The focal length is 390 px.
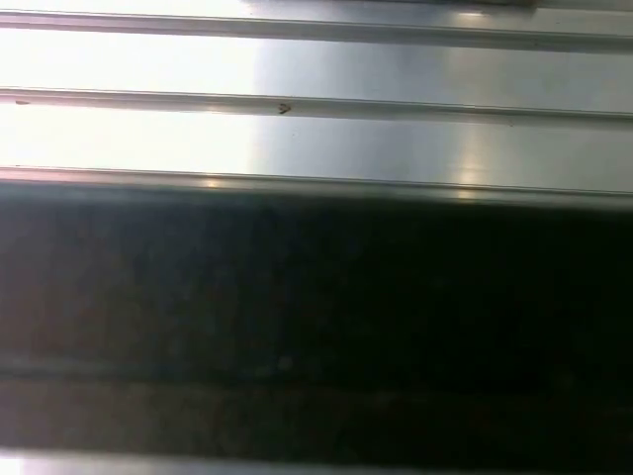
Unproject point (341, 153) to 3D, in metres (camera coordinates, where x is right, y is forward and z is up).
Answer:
(0.014, 0.194, 0.043)

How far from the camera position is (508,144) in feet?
0.63

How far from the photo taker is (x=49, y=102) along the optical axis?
0.19 meters

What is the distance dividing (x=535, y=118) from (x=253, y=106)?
141 mm

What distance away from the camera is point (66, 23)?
0.19 meters

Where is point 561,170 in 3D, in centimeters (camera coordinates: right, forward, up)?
(12.2, 19.2, 3.5)

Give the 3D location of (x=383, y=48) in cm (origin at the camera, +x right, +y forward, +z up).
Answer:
(3.5, 19.5, 9.6)

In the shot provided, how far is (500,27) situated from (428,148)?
7.1 centimetres

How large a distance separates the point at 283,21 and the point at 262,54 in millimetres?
20

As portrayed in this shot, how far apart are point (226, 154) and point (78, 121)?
76mm

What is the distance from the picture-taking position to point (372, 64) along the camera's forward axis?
194 mm

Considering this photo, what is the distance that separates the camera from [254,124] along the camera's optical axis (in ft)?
0.64

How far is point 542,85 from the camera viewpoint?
19.4cm

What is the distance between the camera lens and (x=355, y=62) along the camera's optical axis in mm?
194

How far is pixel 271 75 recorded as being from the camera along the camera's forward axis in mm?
192

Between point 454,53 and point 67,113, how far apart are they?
196mm

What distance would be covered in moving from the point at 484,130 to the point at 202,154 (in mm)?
141

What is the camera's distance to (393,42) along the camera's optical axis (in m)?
0.20
